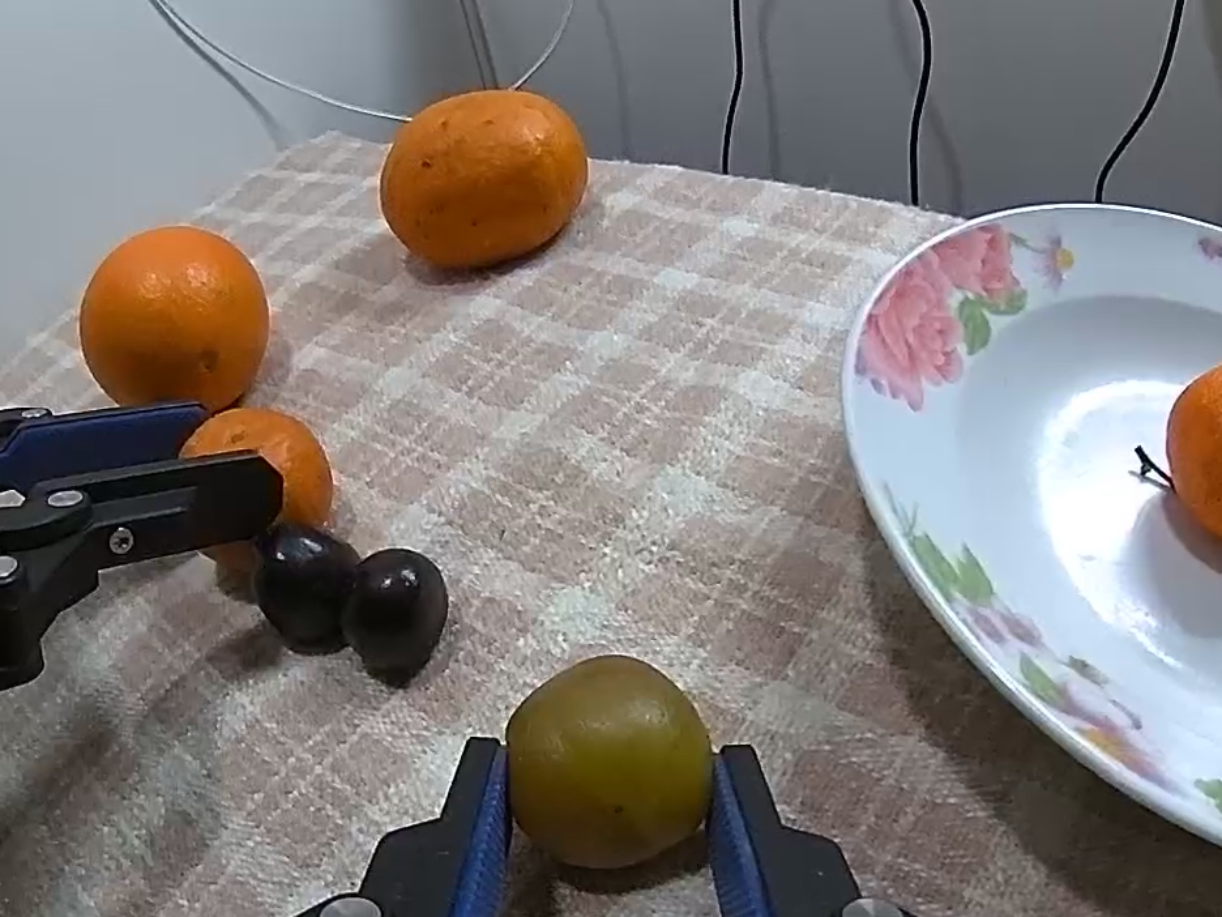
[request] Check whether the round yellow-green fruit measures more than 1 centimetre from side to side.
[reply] Yes.
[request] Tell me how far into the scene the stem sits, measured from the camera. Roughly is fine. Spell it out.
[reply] Fifteen centimetres.
